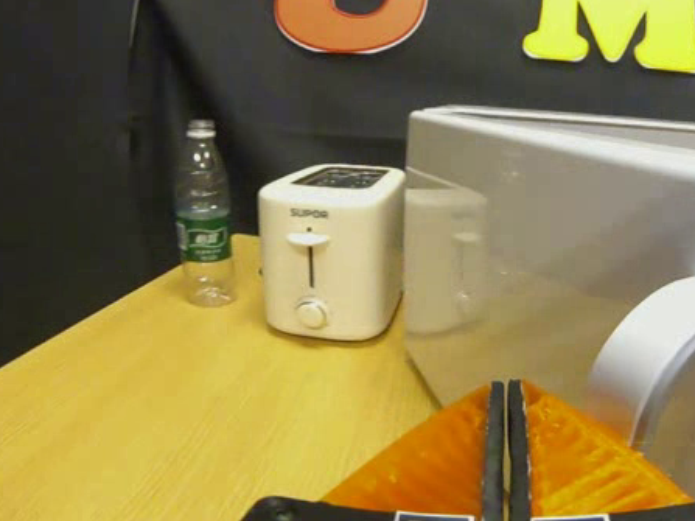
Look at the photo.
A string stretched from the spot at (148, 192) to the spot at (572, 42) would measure 80cm.
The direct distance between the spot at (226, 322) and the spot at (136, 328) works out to 10cm.
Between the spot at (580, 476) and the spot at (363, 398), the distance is 30cm.
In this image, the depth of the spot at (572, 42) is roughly 68cm.
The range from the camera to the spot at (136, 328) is 47cm.
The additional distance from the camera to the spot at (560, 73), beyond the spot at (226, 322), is 19cm.
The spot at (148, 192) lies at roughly 86cm from the camera.
